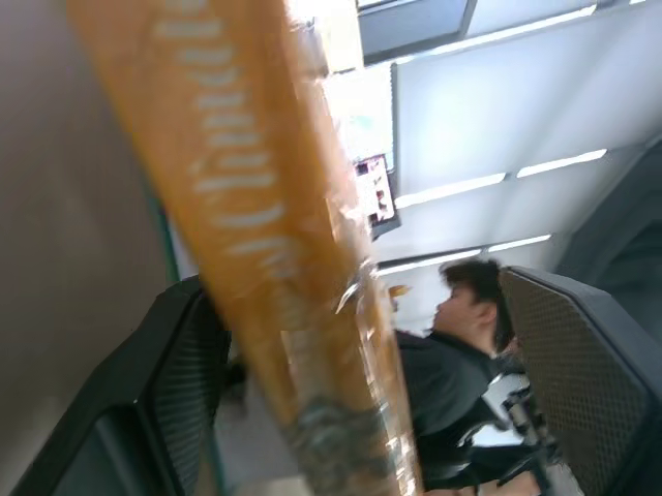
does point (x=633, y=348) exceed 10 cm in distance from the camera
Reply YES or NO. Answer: NO.
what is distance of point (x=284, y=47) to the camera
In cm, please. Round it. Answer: About 6 cm.
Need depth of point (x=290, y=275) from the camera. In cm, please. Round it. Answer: About 7 cm.
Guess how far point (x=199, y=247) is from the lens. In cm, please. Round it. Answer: About 7 cm.
